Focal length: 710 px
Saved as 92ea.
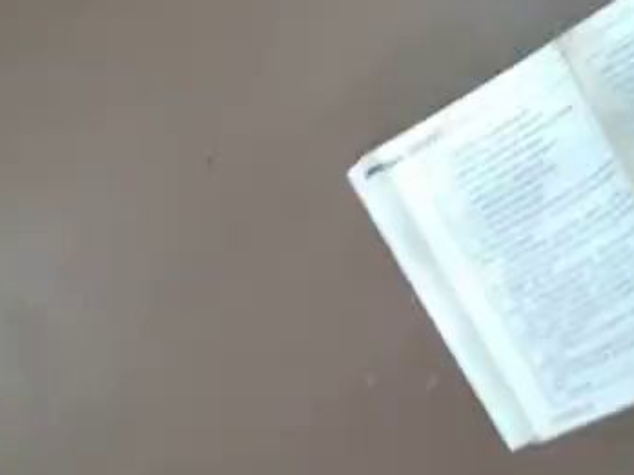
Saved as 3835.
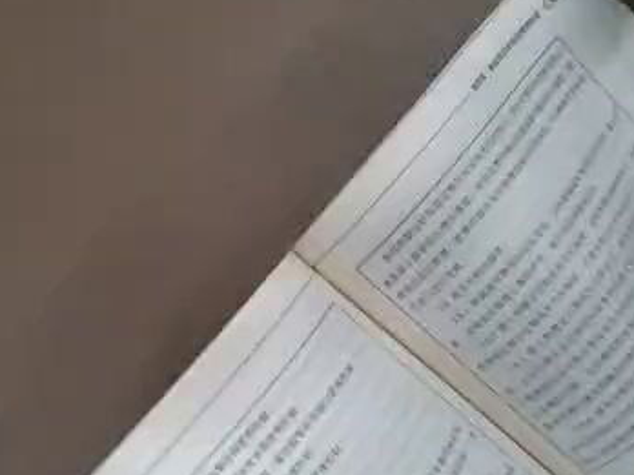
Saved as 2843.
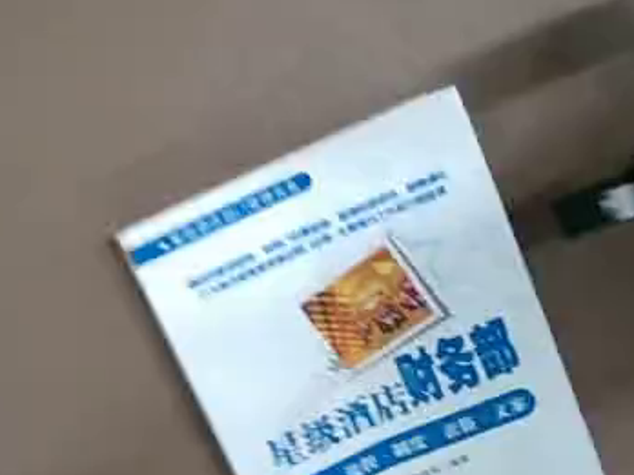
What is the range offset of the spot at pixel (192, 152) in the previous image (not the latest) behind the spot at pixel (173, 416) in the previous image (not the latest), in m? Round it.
0.05 m
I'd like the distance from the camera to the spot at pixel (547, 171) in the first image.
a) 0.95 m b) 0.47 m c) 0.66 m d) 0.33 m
b
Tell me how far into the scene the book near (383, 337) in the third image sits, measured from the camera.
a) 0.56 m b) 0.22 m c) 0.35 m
c
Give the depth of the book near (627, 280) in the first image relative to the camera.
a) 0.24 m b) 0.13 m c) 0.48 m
c
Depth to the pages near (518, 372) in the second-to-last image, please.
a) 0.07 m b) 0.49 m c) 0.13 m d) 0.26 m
d
